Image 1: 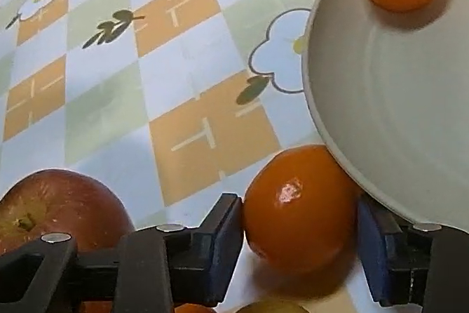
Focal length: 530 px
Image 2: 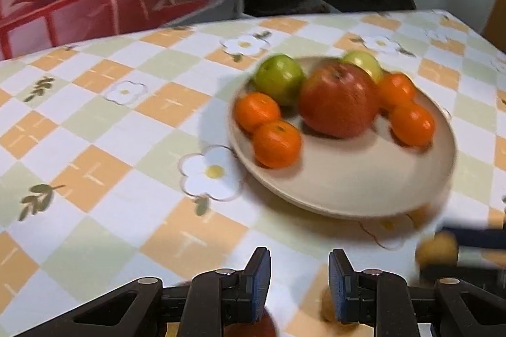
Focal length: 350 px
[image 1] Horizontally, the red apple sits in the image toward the left.
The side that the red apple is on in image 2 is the right.
